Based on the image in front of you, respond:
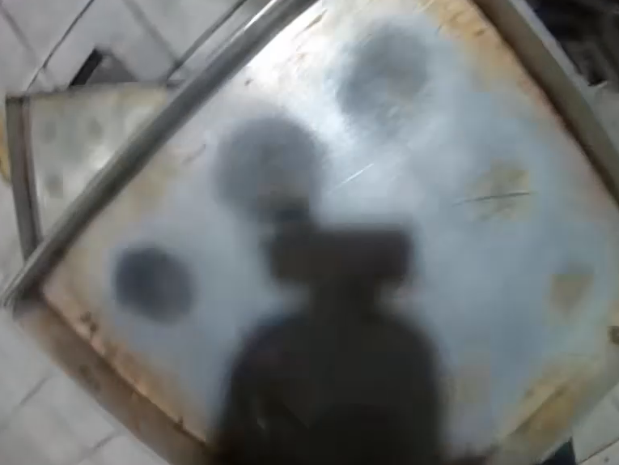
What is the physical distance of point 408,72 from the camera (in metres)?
0.378

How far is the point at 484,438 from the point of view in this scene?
455 millimetres

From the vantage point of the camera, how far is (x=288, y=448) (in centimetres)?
42.0

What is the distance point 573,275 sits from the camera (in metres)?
0.428
